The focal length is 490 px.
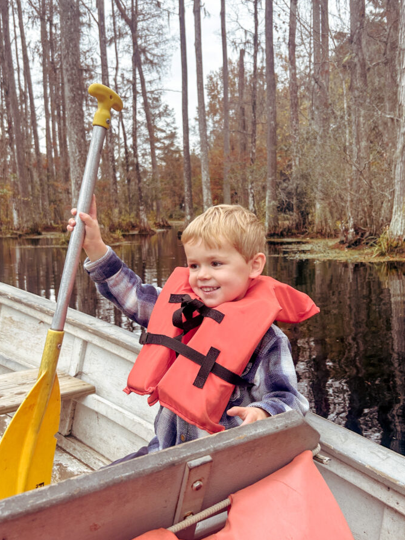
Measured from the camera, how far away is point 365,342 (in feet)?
15.5

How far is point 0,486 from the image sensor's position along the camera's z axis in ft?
5.33

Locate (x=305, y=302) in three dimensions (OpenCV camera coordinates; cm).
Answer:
(36, 11, 172)

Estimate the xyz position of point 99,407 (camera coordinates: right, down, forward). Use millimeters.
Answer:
(-522, 693, 2489)

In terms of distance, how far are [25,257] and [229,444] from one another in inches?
497

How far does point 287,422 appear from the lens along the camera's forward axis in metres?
1.12

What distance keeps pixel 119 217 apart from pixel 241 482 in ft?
61.9

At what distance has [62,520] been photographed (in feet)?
2.78

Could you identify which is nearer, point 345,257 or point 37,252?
point 345,257

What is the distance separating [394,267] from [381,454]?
758cm

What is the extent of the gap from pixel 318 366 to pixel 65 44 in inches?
310

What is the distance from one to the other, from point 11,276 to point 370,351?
23.8 feet

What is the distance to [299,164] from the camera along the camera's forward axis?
14.4m

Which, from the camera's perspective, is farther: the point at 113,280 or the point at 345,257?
the point at 345,257

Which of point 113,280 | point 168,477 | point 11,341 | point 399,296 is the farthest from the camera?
point 399,296

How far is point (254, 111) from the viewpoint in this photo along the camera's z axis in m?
21.0

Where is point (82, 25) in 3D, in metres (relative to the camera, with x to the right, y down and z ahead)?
(-4.72, -9.60, 19.66)

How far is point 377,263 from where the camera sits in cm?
901

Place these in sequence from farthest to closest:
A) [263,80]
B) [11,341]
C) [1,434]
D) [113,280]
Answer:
[263,80], [11,341], [1,434], [113,280]

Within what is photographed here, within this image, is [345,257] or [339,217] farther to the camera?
[339,217]

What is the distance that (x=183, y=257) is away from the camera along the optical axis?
39.5ft

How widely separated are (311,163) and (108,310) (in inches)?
299

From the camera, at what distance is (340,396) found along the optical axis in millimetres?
3501
